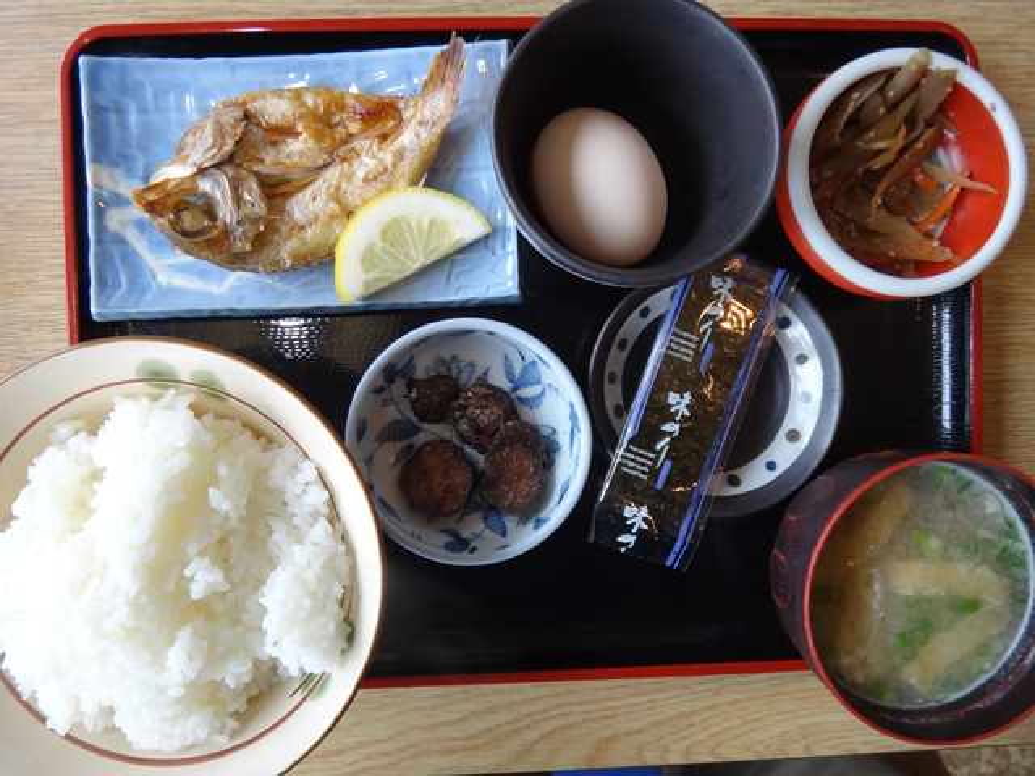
| camera-to-raw egg @ 599,186 distance (mm) | 332 |
| camera depth of the blue and white floral bowl @ 403,435 (mm) | 371 |
| point-to-point distance the blue rectangular plate @ 198,86–the lemon slice @ 401,238 (mm) | 108 |
| Euclidean distance the black rectangular tray @ 568,316 to the red and white ceramic bowl @ 961,152 (mm) | 169 |
| d(point 452,521, the blue and white floral bowl @ 403,435) (mm) | 41 |
| the lemon slice @ 401,238 z distance from camera (mm) | 344 |
| range to the black rectangular tray @ 568,316 (mm) | 374 |
| camera range to the blue rectangular plate @ 198,86 (mm) | 362 |
